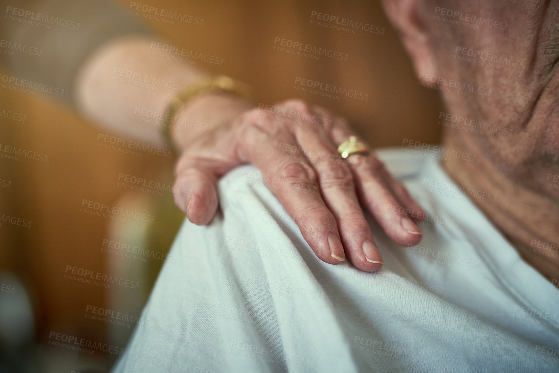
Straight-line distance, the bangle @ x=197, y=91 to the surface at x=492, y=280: 21.6 cm.
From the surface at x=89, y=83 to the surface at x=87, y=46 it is 2.8 cm.
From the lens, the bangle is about 30.2 cm away.
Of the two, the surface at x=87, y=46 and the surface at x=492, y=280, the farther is the surface at x=87, y=46.
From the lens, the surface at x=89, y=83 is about 34.2 cm away.
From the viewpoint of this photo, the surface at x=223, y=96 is 30.3 cm away.
